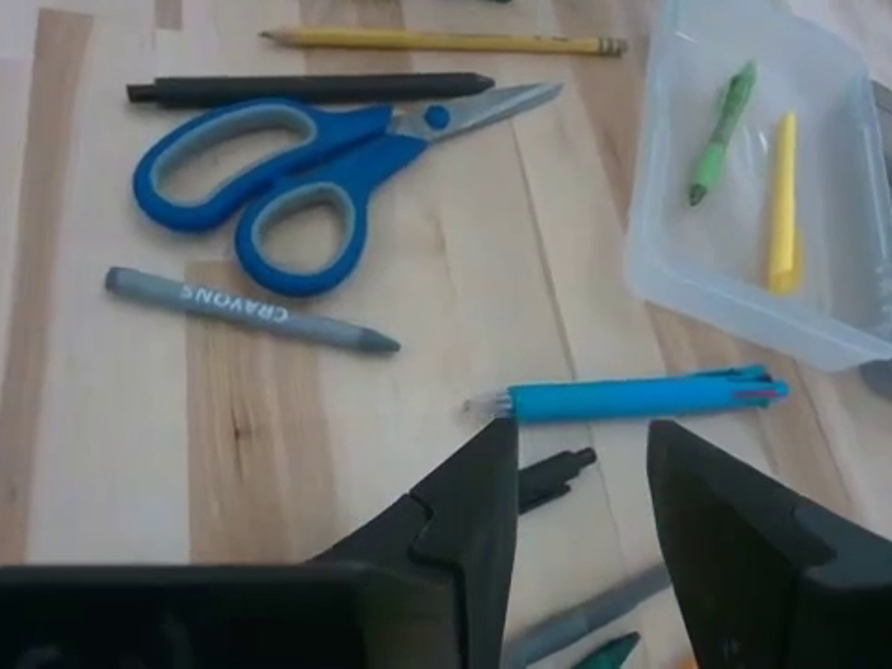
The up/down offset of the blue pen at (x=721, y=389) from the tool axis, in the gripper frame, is 51 millimetres down.
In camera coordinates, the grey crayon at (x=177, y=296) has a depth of 182 millimetres.
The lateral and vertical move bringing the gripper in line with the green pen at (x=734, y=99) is 107 millimetres right and 63 millimetres up.
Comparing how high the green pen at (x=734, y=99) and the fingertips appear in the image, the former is higher.
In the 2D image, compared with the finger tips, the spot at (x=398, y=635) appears lower.
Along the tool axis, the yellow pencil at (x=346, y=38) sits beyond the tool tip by 186 millimetres.
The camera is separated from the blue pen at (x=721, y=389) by 247 millimetres.
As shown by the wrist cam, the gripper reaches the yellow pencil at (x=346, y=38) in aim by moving up.
